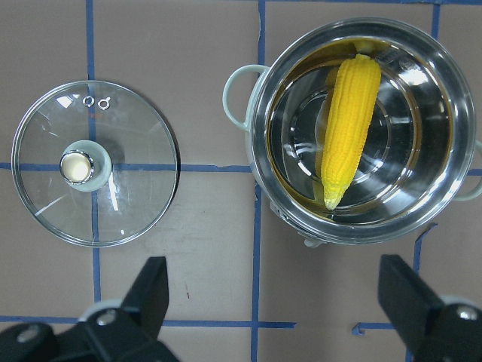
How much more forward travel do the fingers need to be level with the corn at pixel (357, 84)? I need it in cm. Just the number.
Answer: 28.2
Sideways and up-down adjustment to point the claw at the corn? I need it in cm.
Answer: right: 11.1 and up: 9.5
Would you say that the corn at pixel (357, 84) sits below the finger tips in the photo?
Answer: no
